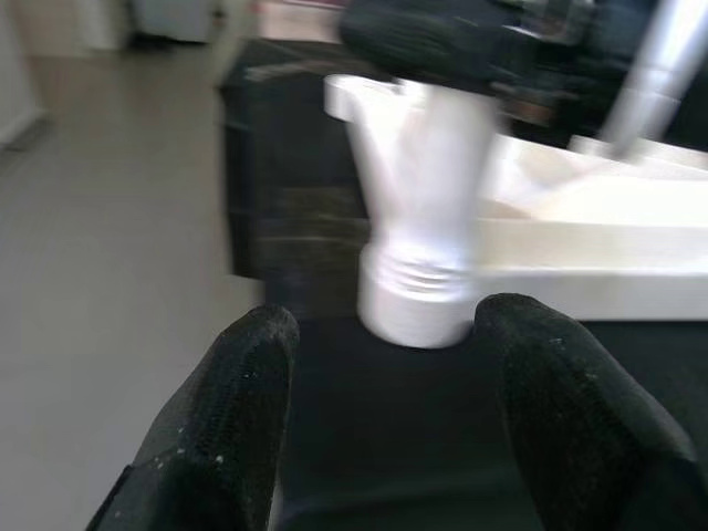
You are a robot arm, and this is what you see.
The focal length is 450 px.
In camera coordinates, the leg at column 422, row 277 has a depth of 21 cm.
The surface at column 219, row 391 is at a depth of 7 cm.
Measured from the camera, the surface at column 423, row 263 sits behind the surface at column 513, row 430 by 13 cm.
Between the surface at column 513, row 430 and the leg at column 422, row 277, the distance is 13 cm.
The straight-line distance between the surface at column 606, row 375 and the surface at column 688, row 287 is 21 cm.
